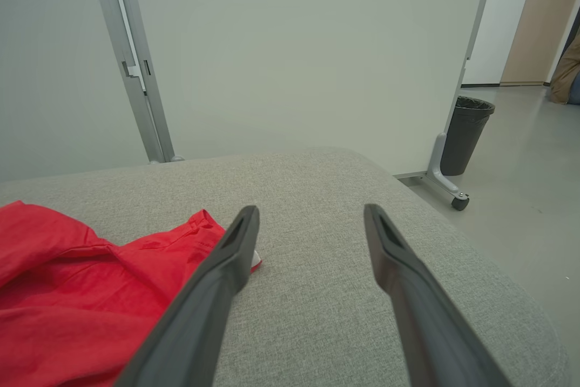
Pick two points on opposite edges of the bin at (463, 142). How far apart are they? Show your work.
True size ≈ 34.4 cm
Edge pixels: (454, 175), (477, 99)
Apparent size = √((477 - 454)² + (175 - 99)²) = 79 px
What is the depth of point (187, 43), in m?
0.635
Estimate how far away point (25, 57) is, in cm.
54.9
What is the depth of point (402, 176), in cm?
105.3
